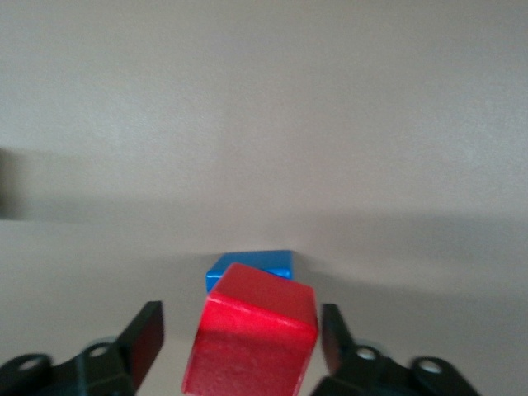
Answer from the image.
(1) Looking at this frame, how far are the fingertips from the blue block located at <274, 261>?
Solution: about 0.048 m
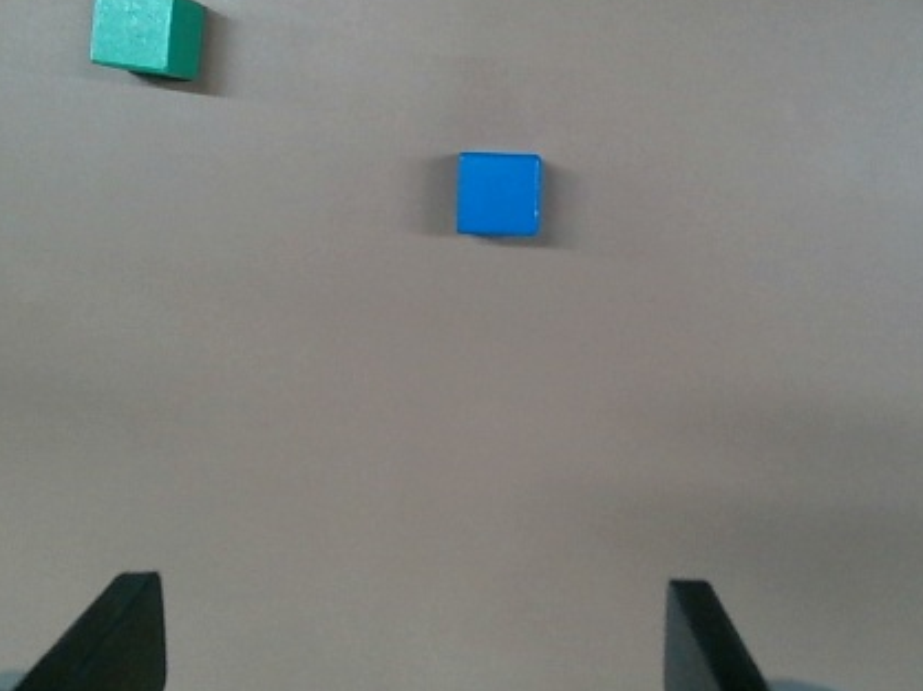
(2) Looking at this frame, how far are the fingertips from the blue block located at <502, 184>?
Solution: about 0.384 m
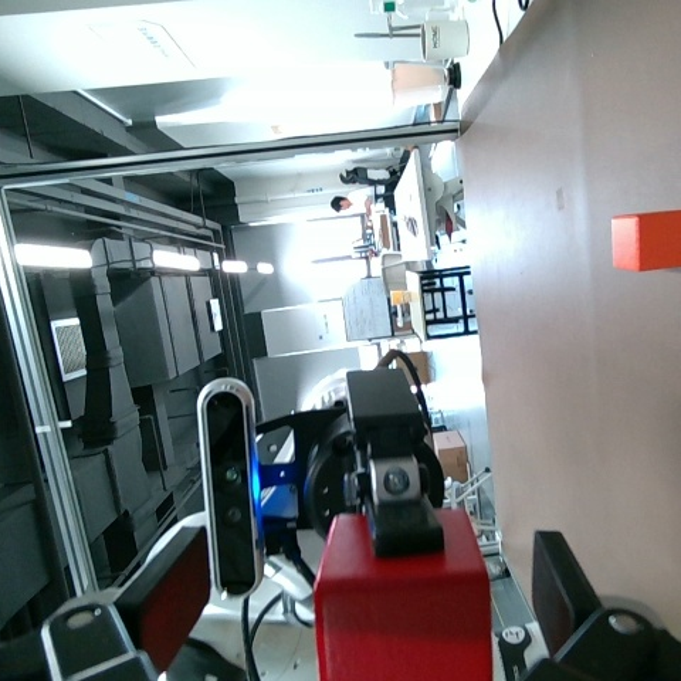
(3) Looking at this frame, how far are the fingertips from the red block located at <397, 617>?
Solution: about 0.022 m
